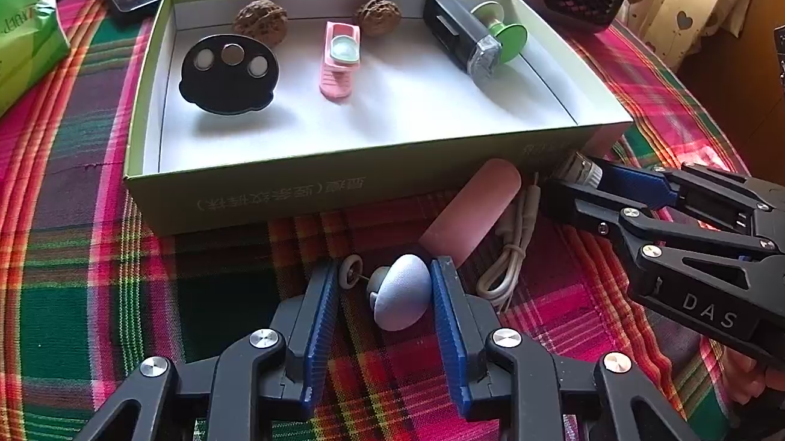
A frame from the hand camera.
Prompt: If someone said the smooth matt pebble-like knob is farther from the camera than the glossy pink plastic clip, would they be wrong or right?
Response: wrong

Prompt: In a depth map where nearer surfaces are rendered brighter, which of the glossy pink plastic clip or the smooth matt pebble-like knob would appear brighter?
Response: the smooth matt pebble-like knob

